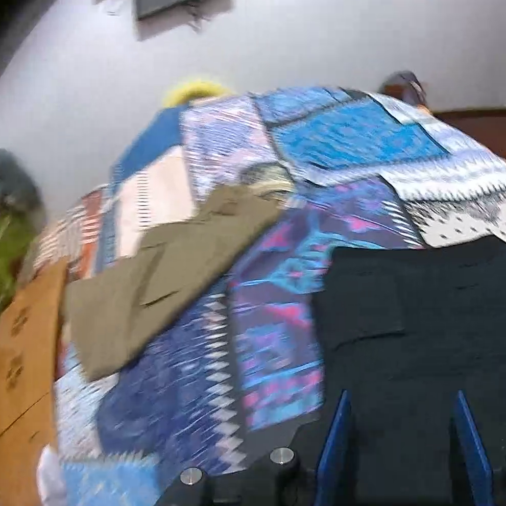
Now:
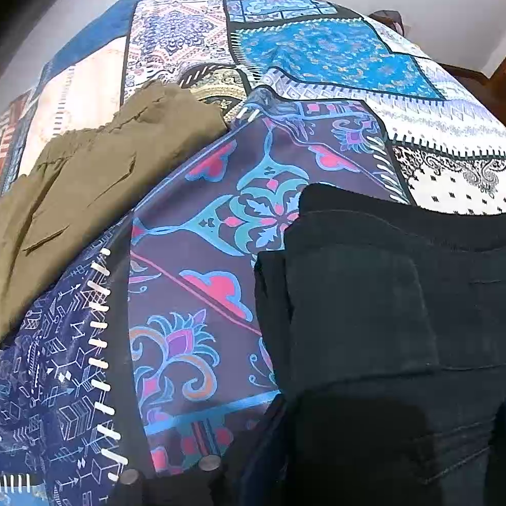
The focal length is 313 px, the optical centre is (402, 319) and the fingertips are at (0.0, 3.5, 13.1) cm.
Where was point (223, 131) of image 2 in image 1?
[281, 217]
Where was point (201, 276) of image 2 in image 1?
[281, 306]
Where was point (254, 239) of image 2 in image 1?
[311, 283]
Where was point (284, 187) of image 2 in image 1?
[329, 248]
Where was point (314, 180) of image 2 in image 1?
[349, 240]
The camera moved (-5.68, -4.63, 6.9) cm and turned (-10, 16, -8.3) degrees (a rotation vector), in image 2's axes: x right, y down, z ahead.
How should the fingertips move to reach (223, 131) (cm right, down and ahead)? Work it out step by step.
In image 1: (281, 217)
Lens distortion: too large to triangulate
Depth ≈ 14.4 cm
Right of the camera ≈ -11.0 cm
Down from the camera ≈ -11.5 cm
From the fingertips = (right, down, depth) - fingertips = (-11.0, -11.5, 14.4) - (0.0, 3.5, 13.1) = (-11.0, -15.0, 1.3) cm
Between the fingers? no
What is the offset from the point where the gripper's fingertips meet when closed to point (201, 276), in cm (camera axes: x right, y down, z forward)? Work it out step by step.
In image 1: (281, 306)
Lens distortion: large, but it has little effect on this depth
With the camera's turn undone = (281, 306) rotated by (10, -16, 8.3) degrees = (168, 215)
Disparity in y = 215 - 276 = -61 px
Pixels from centre = 215 - 319 = -104 px
Depth = (focal length · move down - pixels from centre · move ahead) / disparity = (313 · (-4.63) - (-104) · 6.9) / (-61) = (-1449.19 - (-717.6)) / (-61) = -731.59 / (-61) = 12.0 cm
Right of the camera ≈ -9.1 cm
Down from the camera ≈ -1.9 cm
From the fingertips = (right, down, depth) - fingertips = (-9.1, -1.9, 12.0) - (0.0, 3.5, 13.1) = (-9.1, -5.4, -1.1) cm
Between the fingers? no
